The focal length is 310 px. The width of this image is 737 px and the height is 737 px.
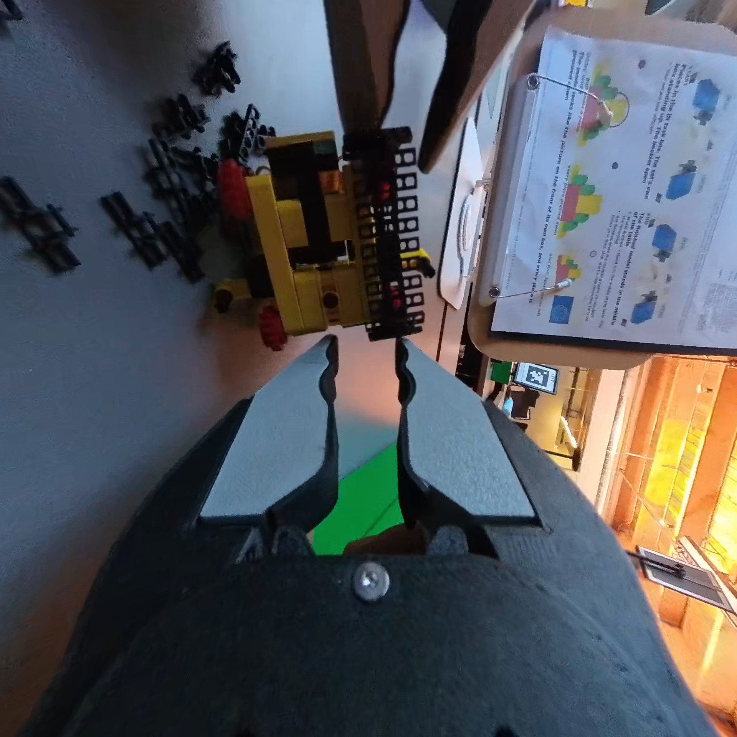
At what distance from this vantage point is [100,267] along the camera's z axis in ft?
0.30

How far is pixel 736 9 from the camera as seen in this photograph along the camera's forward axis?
14.401 feet

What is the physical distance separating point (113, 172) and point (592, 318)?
429 mm

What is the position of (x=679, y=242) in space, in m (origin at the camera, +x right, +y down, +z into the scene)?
(0.346, -0.140, 0.343)

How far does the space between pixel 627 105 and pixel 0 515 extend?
518mm

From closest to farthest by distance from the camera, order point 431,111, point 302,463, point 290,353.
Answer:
1. point 302,463
2. point 431,111
3. point 290,353

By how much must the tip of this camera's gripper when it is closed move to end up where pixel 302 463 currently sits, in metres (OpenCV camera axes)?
(-0.015, 0.037, -0.079)

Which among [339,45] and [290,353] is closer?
[339,45]

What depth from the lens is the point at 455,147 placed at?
1.211 ft

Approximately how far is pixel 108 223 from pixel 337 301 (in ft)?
0.24

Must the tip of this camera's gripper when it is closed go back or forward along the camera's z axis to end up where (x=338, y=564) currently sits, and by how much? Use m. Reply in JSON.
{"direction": "back", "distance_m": 0.101}

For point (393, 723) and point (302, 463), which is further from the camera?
point (302, 463)

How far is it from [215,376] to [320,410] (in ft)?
0.22

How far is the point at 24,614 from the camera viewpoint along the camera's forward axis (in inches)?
3.46

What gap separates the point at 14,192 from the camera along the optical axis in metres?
0.07

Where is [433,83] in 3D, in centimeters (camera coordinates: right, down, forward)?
(5.8, -25.6, 27.8)

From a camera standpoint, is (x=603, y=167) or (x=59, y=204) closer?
(x=59, y=204)

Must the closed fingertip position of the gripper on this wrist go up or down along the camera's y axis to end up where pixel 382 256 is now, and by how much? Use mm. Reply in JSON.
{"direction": "up", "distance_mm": 28}

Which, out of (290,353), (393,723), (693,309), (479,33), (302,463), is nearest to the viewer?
(393,723)

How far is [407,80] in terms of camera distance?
234 millimetres

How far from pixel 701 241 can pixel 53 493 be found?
560 mm

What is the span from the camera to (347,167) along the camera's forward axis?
10.7cm

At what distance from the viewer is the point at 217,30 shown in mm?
108

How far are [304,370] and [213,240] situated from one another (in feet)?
0.21

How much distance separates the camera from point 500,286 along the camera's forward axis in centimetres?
32.8

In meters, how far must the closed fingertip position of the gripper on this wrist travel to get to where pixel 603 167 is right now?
0.35

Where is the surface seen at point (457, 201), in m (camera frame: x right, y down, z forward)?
(0.115, -0.216, 0.399)
